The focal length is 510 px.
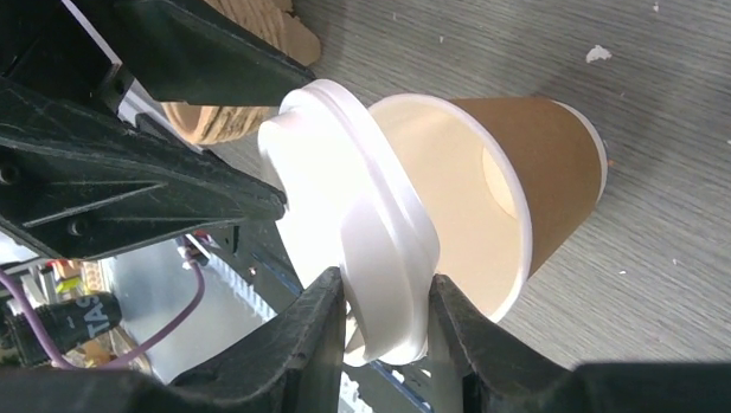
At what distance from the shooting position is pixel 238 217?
17.1 centimetres

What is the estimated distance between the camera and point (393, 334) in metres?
0.134

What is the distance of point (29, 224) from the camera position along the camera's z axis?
0.537 feet

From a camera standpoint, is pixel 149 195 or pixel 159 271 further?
pixel 159 271

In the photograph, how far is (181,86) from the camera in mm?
203

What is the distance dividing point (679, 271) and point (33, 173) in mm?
241

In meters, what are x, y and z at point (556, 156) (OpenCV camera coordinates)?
(0.066, -0.017, 0.174)

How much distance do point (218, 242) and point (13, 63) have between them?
1.191 feet

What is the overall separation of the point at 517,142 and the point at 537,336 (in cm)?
14.9

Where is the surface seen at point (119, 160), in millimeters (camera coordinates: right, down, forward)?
(-69, -13, 147)

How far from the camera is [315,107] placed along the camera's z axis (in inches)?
5.42

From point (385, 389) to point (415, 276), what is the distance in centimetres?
28.0

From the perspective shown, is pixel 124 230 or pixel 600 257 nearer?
pixel 124 230

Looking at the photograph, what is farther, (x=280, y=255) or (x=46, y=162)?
(x=280, y=255)

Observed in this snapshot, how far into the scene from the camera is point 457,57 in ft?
0.848

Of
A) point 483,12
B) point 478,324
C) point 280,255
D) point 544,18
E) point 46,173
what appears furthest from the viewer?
point 280,255

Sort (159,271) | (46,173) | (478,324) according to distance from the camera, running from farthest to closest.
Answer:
(159,271)
(46,173)
(478,324)

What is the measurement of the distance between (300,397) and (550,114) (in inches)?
6.34

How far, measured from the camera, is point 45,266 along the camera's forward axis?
1.246 metres

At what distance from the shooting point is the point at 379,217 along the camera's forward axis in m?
0.121

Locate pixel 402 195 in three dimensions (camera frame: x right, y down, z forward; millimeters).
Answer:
(9, -3, 124)

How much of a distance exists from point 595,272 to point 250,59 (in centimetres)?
17.7

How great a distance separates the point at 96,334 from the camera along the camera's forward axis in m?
0.853
